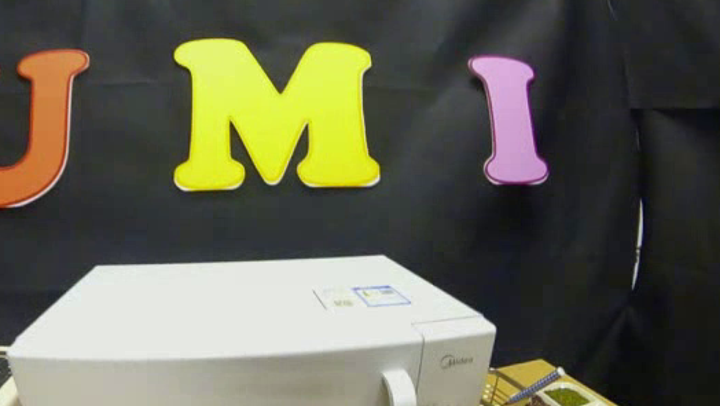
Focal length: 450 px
Q1. Given pixel (x=259, y=383) and pixel (x=52, y=201), return the one closer to the camera. Format: JSON
A1. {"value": "pixel (x=259, y=383)"}

Q2. Compute the depth of pixel (x=209, y=353) in camera coordinates. Measure in cm. Format: JSON
A2. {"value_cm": 26.9}

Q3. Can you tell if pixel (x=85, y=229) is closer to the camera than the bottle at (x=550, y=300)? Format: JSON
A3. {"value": null}

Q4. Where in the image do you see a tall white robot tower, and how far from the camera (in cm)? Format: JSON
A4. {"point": null, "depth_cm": null}

Q5. Which lies at the greater depth: the microwave at (x=238, y=391) or pixel (x=492, y=253)? Format: JSON
A5. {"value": "pixel (x=492, y=253)"}

